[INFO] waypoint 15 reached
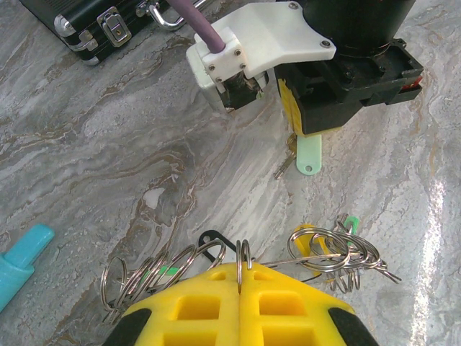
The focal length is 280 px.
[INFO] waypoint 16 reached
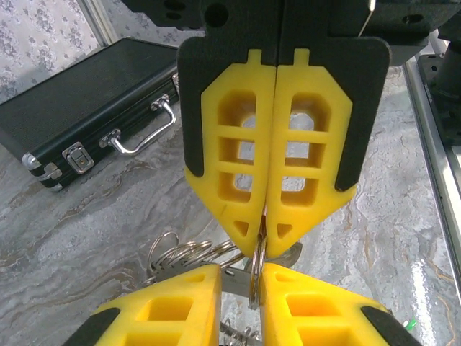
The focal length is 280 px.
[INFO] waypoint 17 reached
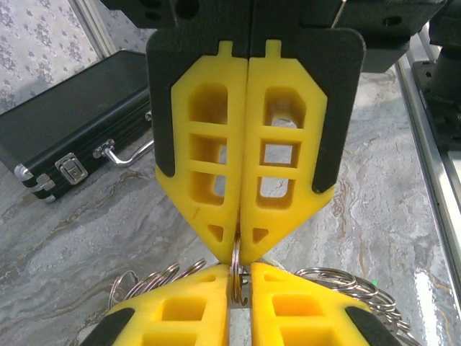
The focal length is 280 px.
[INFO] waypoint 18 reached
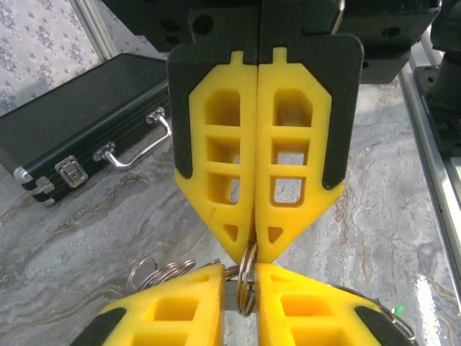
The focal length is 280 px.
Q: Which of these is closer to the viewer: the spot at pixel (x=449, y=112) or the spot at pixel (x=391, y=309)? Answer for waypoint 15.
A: spot at pixel (x=391, y=309)
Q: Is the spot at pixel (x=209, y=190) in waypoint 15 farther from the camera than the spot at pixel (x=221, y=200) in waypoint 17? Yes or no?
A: yes
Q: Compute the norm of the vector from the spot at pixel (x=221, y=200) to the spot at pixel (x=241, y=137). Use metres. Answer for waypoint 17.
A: 0.022
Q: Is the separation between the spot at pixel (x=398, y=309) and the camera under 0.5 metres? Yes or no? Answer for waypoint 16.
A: yes
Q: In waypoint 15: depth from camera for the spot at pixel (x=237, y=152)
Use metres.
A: 0.272
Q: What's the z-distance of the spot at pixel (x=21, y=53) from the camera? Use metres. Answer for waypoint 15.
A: 0.388
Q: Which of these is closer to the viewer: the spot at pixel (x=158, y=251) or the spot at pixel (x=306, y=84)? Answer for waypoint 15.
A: spot at pixel (x=306, y=84)
